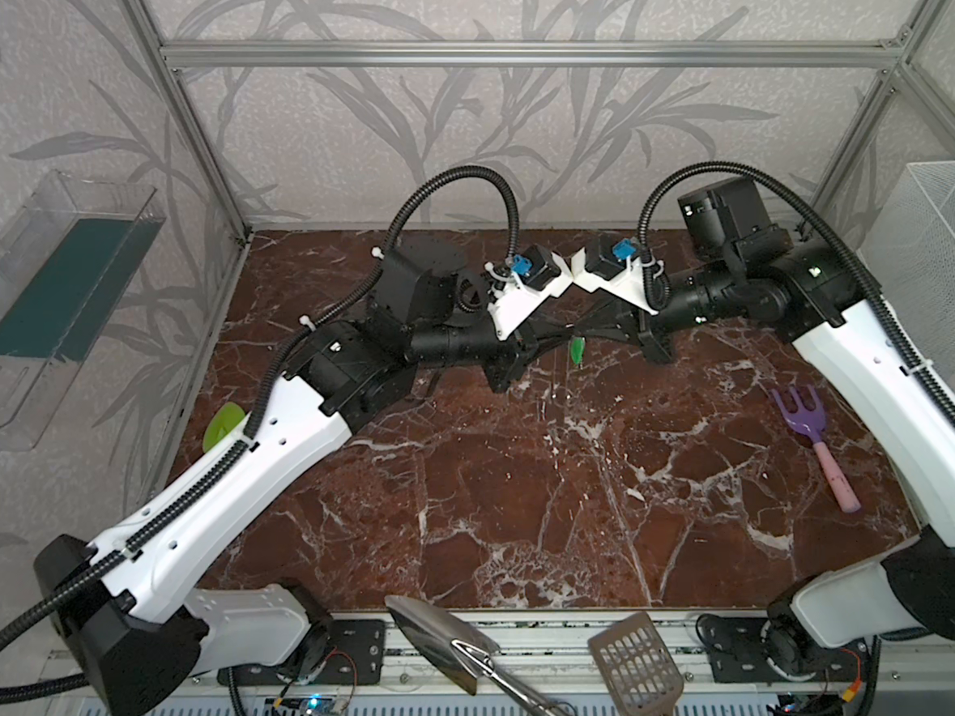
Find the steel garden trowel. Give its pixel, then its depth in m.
(463, 654), 0.738 m
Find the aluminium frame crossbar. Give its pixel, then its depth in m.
(179, 53), 0.950 m
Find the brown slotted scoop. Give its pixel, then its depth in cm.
(639, 668), 72.7 cm
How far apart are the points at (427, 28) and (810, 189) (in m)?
0.822
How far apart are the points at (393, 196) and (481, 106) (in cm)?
28.5
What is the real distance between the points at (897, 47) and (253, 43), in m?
1.030
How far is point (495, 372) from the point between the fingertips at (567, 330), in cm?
10.5
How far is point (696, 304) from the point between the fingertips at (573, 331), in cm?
14.2
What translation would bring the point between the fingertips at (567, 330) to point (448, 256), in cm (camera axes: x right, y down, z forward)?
-11.8, -7.6, -13.4
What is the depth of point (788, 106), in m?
1.073
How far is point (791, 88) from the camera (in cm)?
104.7
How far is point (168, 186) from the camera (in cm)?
103.0
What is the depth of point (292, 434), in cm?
44.7
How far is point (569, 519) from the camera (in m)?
0.865
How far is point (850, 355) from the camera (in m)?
0.451
